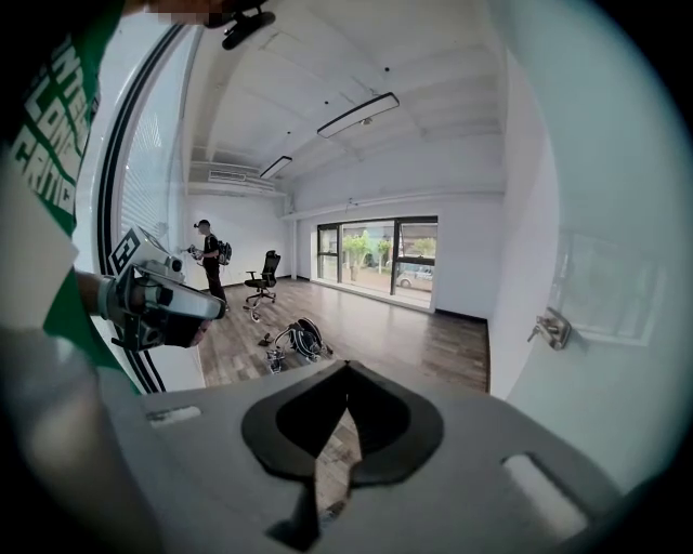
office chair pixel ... (261, 285)
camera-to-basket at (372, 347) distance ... Not visible
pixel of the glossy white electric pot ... Not in the image
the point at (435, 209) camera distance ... 8.4 feet
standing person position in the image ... (208, 261)
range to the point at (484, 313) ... 7.3 feet
